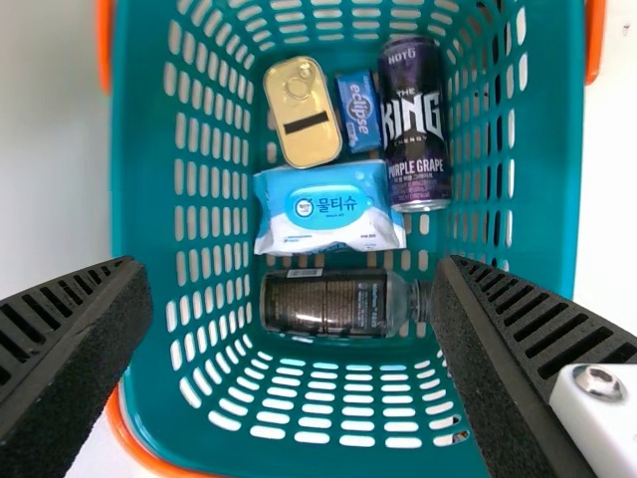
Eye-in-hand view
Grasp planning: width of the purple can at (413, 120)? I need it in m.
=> About 0.06 meters, judging by the image.
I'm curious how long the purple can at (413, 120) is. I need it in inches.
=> Estimated 6 inches.
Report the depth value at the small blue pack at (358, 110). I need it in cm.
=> It's roughly 38 centimeters from the lens.
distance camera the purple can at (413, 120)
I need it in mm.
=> 340 millimeters, roughly.
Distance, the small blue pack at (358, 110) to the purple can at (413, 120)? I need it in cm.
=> Best guess: 7 centimeters.
